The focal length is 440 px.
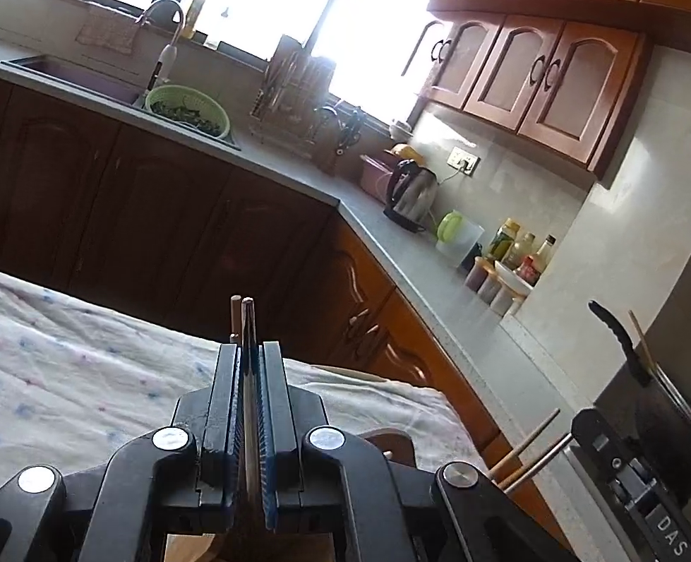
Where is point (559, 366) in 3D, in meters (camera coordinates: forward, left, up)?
(0.946, -0.522, -0.206)

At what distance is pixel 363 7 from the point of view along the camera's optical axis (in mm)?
1780

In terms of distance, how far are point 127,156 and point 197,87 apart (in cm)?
58.6

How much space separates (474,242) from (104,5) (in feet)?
5.675

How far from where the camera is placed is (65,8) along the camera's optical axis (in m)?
1.184

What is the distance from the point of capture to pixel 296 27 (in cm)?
172.2

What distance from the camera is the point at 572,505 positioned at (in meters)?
0.519

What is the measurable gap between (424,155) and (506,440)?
160.0 centimetres

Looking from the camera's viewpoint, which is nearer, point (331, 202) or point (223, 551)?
point (223, 551)

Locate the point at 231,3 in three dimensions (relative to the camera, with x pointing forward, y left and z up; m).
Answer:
(1.564, 0.439, 1.197)

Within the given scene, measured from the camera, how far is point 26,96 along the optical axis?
88.6cm

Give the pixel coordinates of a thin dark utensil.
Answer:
(246, 347)

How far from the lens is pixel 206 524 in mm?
65

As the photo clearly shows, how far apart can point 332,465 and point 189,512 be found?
0.088 feet

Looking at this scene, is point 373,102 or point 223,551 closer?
point 223,551

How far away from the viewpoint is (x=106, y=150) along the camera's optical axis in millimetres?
1060

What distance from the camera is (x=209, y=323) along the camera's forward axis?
146.9cm

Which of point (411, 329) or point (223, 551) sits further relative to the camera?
point (411, 329)
